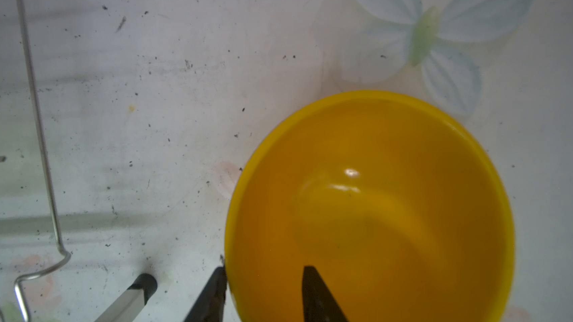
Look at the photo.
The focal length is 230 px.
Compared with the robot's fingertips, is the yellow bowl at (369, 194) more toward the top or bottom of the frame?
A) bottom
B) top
B) top
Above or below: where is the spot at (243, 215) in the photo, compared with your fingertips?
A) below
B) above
B) above
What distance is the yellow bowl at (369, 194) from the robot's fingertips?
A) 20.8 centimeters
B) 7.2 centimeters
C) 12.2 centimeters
B) 7.2 centimeters
